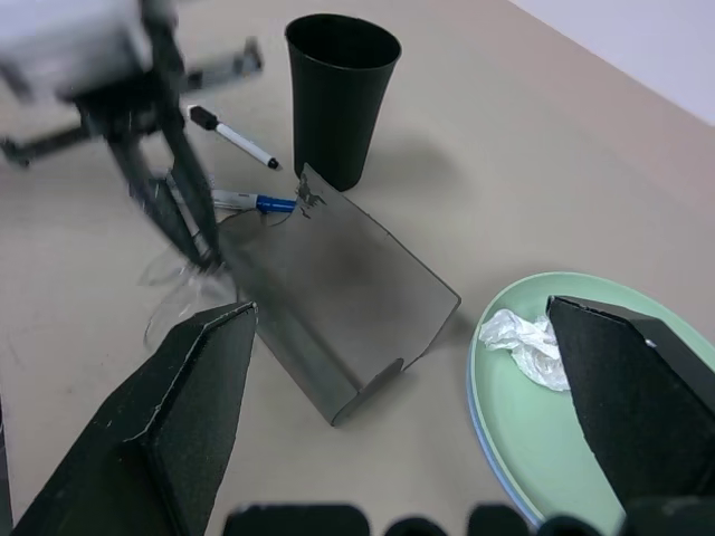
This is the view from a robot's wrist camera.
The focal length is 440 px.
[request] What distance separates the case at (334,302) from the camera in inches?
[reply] 11.7
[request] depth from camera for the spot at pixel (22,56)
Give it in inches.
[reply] 4.4
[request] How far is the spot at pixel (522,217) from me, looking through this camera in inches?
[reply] 15.2
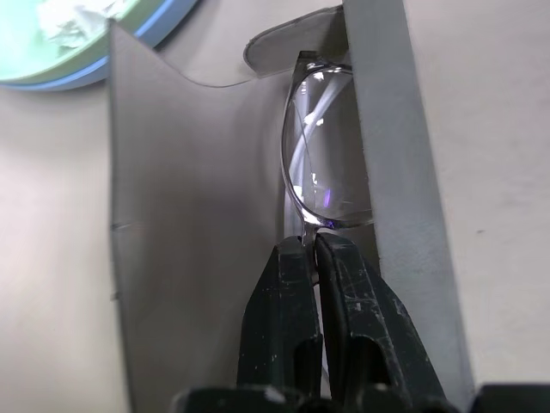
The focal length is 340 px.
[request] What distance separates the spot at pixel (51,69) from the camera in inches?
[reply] 5.6
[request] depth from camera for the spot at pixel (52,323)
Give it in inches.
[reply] 6.7
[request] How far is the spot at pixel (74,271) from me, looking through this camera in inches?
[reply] 6.7
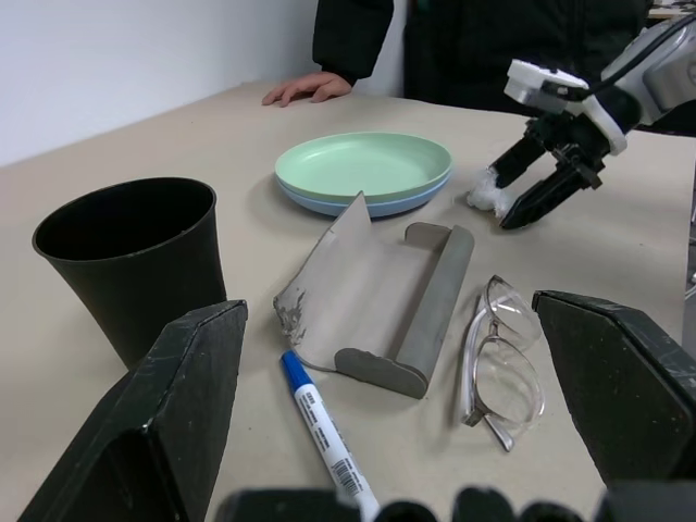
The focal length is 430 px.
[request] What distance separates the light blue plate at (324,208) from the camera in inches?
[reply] 16.2
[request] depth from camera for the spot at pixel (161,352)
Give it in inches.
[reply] 2.7
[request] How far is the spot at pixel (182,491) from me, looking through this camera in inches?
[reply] 2.5
